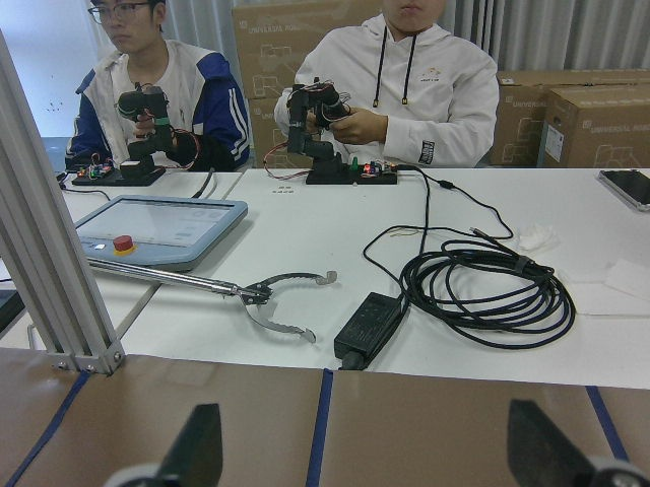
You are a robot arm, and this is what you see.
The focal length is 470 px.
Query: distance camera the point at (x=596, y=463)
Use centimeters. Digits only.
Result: 35.9
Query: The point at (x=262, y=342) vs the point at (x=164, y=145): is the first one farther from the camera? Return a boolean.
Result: False
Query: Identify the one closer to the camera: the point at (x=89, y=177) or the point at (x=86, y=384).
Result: point at (x=86, y=384)
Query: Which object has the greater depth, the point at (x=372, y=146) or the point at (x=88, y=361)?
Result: point at (x=372, y=146)
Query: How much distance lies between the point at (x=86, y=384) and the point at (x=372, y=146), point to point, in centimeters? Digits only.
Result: 89.7
